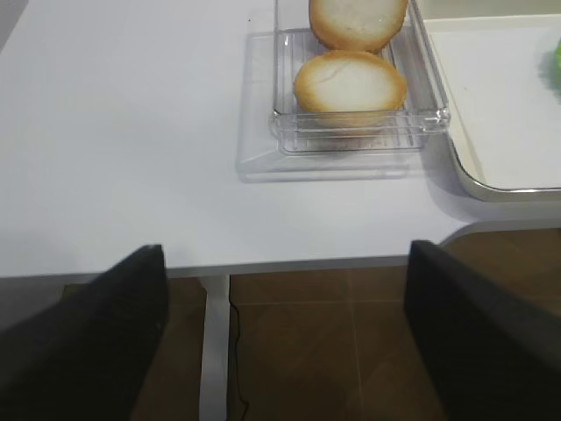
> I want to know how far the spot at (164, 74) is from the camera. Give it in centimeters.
44 cm
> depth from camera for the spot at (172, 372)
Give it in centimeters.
106 cm
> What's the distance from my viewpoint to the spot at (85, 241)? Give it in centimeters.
33 cm
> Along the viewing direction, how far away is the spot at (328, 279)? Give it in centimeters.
117 cm
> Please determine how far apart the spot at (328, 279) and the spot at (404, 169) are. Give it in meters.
0.86 m
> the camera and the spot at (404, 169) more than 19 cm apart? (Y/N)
Y
